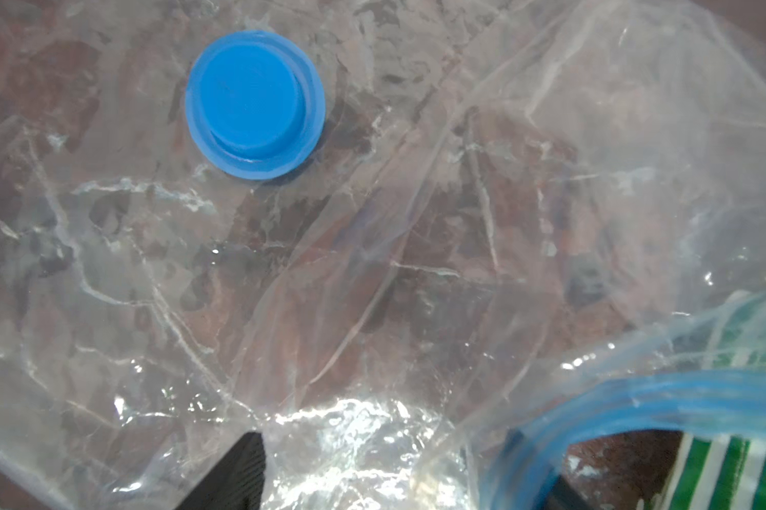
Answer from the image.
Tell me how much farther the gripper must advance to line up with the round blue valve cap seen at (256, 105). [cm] 7.1 cm.
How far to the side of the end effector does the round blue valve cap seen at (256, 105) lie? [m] Left 0.044 m.
